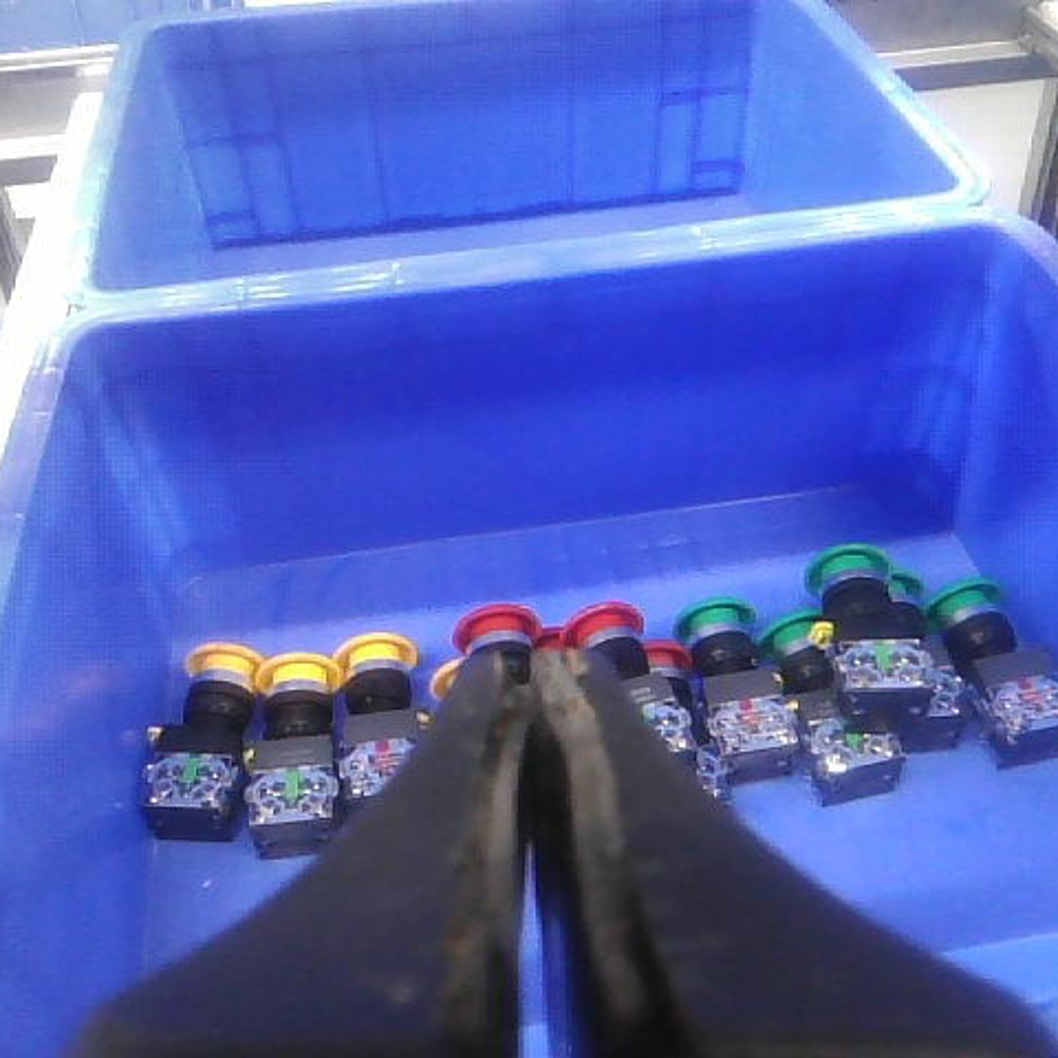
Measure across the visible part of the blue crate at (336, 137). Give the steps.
True size ~ 42.8 cm
Edges: (90, 161), (914, 101)
Size in the image = sqrt((914 - 90)**2 + (161 - 101)**2) = 826 px
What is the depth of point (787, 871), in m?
0.077
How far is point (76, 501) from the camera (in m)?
0.414
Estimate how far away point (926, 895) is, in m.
0.425
